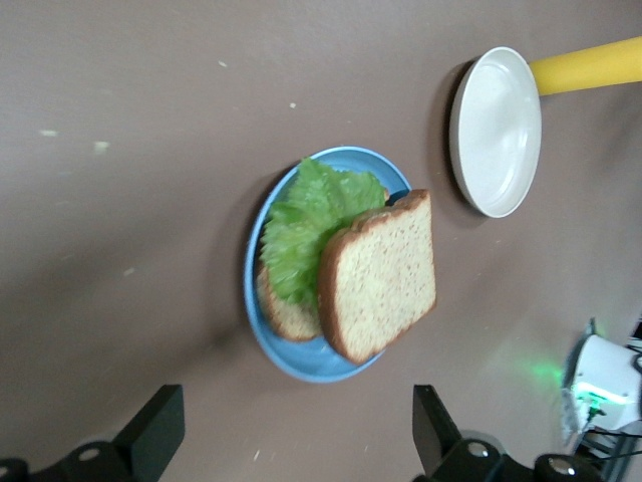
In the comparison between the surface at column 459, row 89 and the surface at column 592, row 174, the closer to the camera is the surface at column 459, row 89.
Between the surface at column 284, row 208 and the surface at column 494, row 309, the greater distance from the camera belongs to the surface at column 494, row 309.
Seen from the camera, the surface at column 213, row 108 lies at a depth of two hundred sixty-nine millimetres.
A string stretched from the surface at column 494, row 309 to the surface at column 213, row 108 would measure four hundred eighty millimetres.
